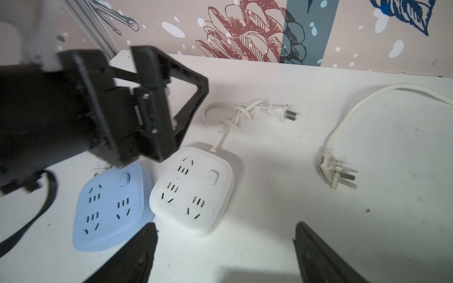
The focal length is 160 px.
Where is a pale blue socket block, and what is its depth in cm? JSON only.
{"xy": [110, 208], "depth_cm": 21.2}
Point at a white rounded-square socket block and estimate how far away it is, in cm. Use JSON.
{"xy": [193, 193], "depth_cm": 20.2}
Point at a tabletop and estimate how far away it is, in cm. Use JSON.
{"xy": [269, 220], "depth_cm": 20.0}
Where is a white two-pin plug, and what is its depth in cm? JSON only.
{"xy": [285, 114], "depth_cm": 25.7}
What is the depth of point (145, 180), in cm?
23.2
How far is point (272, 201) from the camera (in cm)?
21.1
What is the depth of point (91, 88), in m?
0.081
